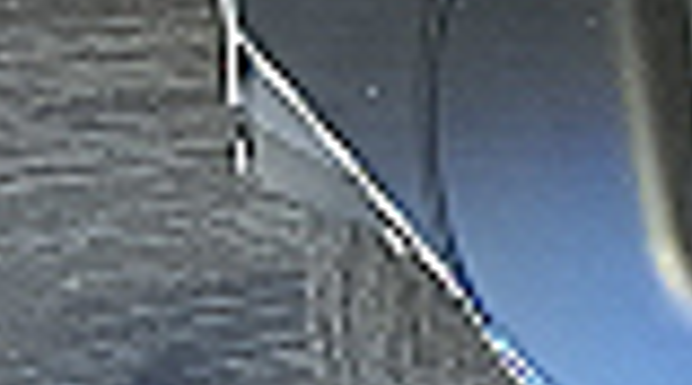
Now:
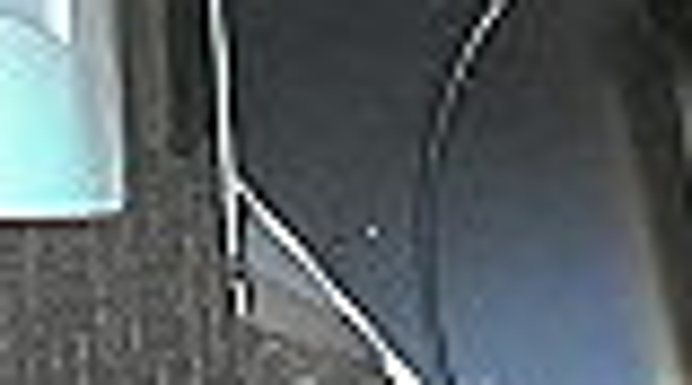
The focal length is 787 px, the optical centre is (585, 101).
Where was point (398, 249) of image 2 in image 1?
[398, 109]
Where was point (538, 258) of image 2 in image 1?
[539, 122]
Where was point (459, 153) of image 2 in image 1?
[461, 17]
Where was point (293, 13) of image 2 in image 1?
out of view
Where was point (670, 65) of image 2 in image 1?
out of view
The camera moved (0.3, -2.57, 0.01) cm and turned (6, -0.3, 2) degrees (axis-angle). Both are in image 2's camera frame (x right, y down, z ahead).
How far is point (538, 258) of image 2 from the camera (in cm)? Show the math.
Match in image 1: (539, 122)
Lens distortion: small
Corrected for the turn = (539, 122) rotated by (-6, 0.3, -2) degrees = (545, 207)
Shift in y = 207 − 258 = -51 px
Pixels from centre = 207 − 101 = 106 px
Depth = (focal length × move down − pixels from centre × move ahead) ÷ shift = (787 × (-2.57) − 106 × 0.01) ÷ (-51) = (-2022.59 − 1.06) ÷ (-51) = -2023.65 ÷ (-51) = 39.7 cm
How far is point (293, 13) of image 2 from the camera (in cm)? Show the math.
Match in image 1: out of view, so can't triangulate
Estimated depth ≈ 39.9 cm
